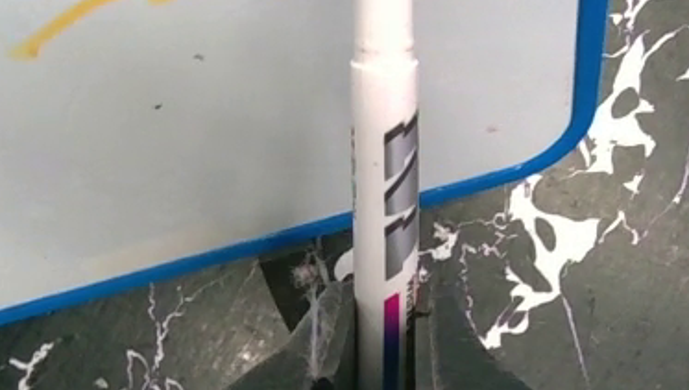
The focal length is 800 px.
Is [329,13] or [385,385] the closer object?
[385,385]

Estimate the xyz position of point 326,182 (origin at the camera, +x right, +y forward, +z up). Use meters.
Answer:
(-0.004, 0.185, 0.003)

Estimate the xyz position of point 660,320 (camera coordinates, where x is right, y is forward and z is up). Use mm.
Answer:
(90, 219, -36)

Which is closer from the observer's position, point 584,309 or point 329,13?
point 329,13

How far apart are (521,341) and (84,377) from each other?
12.2cm

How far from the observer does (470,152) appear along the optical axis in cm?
18.6

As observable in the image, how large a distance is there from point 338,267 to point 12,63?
0.352 feet

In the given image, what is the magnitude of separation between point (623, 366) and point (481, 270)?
0.049 metres

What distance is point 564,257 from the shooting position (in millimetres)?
220

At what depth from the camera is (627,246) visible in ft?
0.719

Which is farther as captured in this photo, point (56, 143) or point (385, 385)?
point (56, 143)

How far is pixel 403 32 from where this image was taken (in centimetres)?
11.0

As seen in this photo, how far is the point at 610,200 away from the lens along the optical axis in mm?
219

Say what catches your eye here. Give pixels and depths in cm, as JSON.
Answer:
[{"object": "white marker", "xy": [385, 124], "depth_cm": 11.3}]

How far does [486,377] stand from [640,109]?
148 millimetres

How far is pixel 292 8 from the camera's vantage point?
0.462 ft

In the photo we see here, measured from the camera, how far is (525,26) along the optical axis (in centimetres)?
15.4

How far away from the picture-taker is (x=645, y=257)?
21.9 cm
